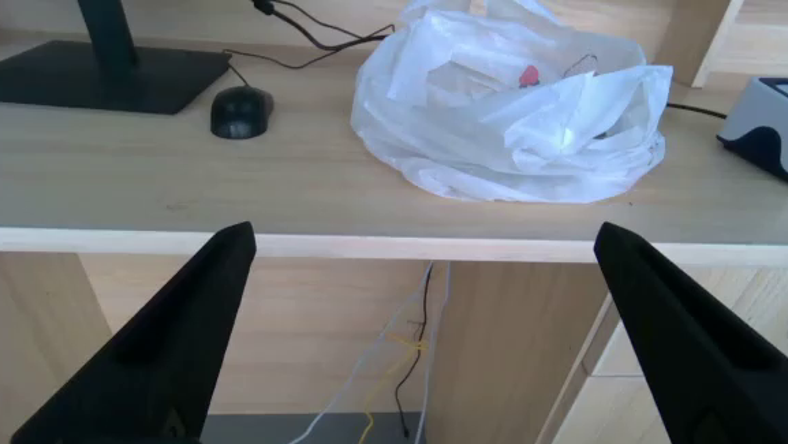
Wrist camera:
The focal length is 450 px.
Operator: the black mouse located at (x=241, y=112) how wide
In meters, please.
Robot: Best guess: 0.053 m.
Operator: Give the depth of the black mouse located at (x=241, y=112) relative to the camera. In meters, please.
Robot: Roughly 0.409 m.
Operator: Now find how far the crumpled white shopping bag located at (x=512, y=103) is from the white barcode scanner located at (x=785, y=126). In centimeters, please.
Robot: ~29.5 cm
